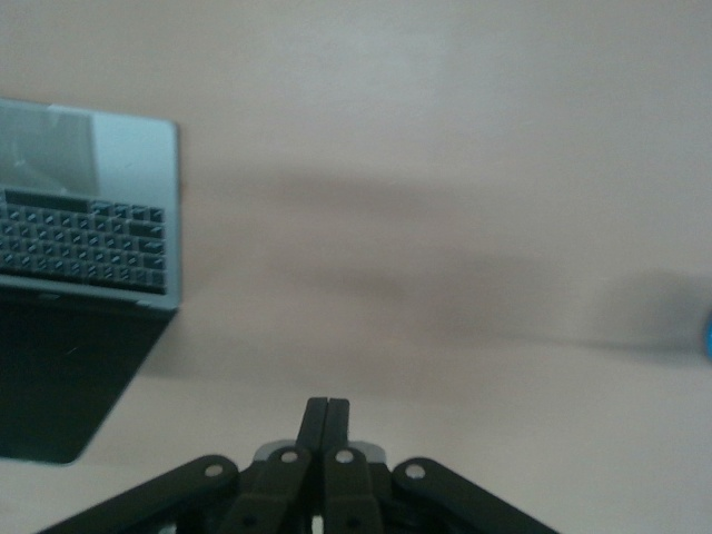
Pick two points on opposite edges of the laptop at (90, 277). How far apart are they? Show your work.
Actual span ~ 31.4 cm
Endpoints: (90, 110), (90, 439)
Apparent span = 439 - 110 = 329 px
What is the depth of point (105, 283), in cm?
49.2
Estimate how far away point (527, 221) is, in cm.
47.1
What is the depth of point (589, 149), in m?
0.444
